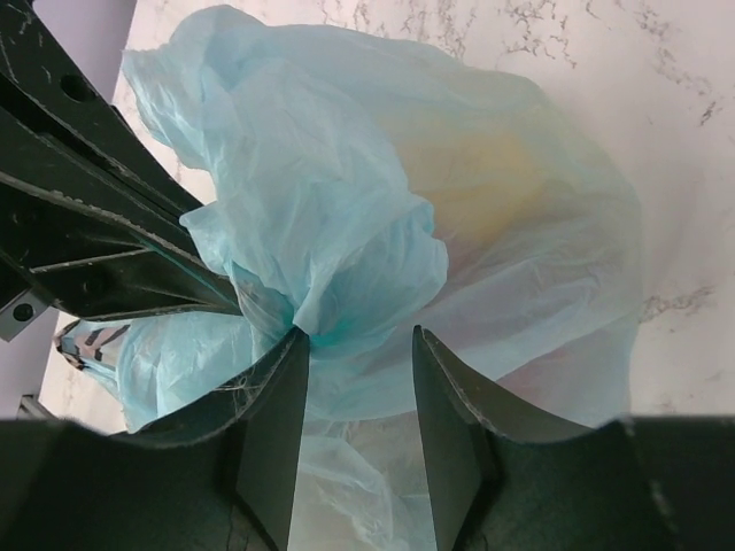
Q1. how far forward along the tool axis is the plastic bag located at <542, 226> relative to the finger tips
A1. ~11.8 cm

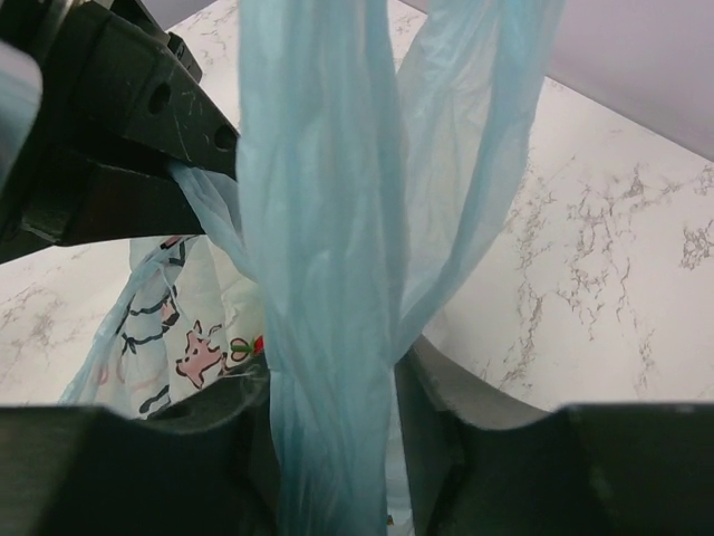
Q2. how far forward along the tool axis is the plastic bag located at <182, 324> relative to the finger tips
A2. ~2.4 cm

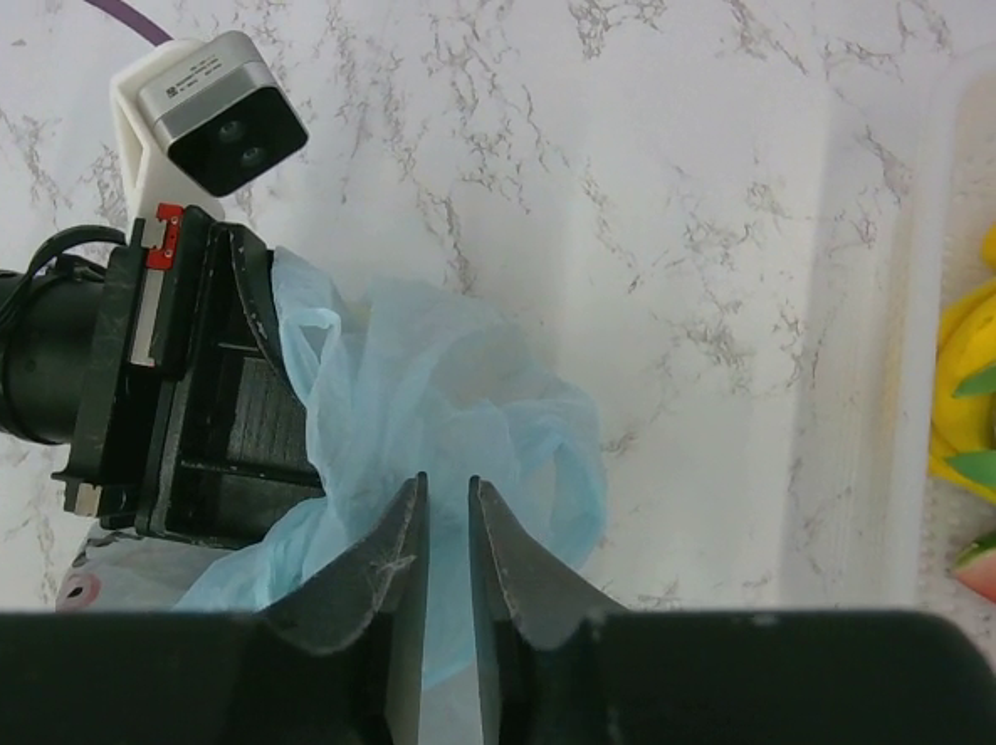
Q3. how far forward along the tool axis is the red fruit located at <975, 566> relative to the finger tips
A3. ~7.4 cm

